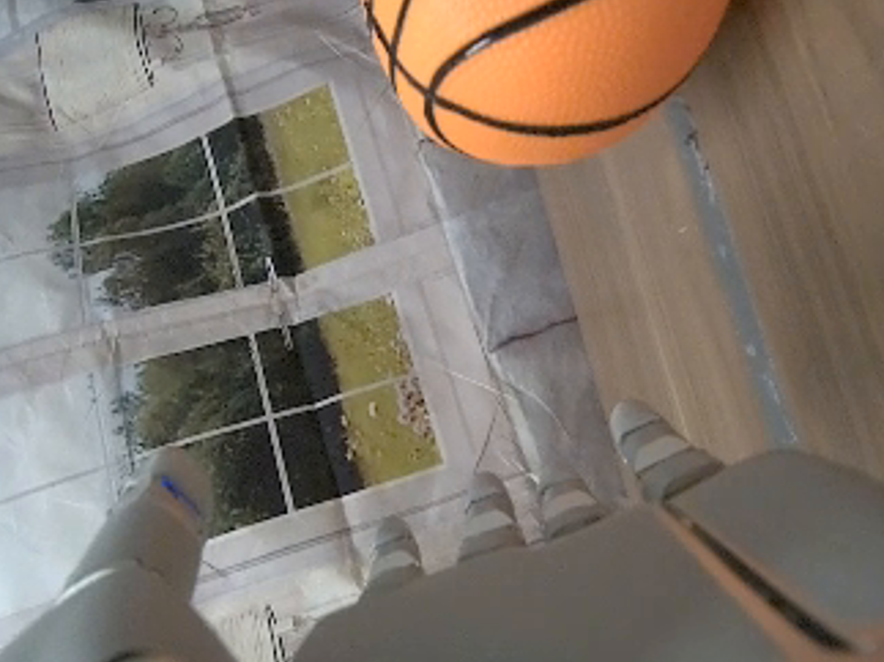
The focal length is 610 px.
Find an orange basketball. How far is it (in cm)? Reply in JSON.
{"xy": [543, 1], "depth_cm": 14.9}
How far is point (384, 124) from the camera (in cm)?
55.1
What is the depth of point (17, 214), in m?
0.546
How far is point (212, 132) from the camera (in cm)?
56.7
